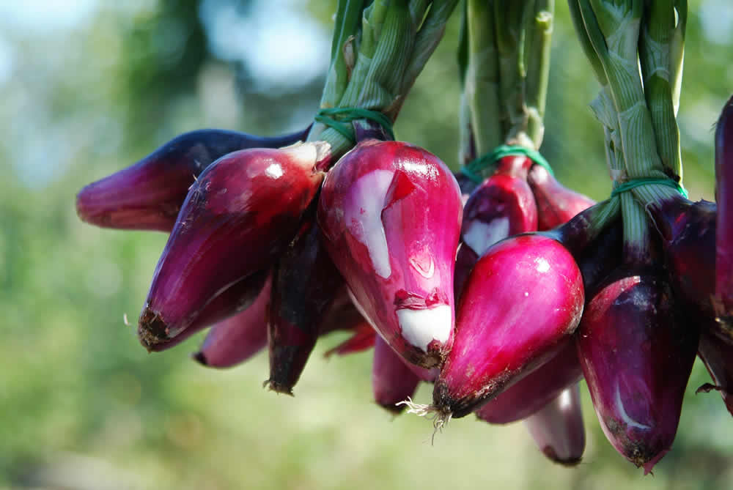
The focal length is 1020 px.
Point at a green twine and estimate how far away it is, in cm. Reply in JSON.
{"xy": [498, 154], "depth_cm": 44.9}
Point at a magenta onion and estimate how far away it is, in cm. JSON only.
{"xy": [164, 180], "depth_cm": 39.8}
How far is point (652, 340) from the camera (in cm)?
33.3
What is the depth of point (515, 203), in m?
0.409
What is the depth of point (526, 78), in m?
0.470
